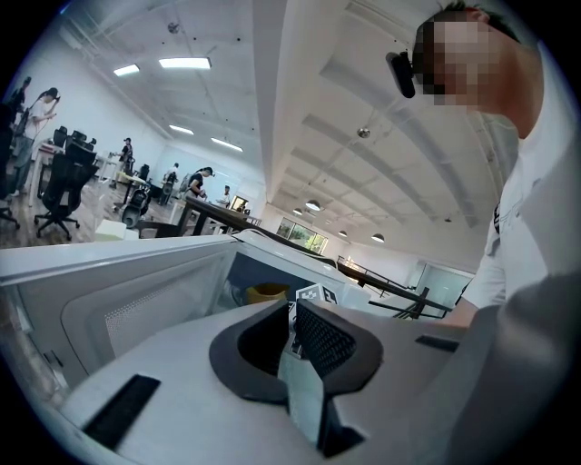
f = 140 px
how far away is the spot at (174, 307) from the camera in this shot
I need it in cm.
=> 15.3 cm.
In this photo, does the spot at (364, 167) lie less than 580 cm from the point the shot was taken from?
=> Yes.
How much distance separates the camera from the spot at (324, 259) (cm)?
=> 66.8 cm.
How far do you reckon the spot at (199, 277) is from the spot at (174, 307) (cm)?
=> 6.4 cm.
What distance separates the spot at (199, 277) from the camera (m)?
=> 0.205 m.
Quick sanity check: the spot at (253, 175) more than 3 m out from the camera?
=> Yes.
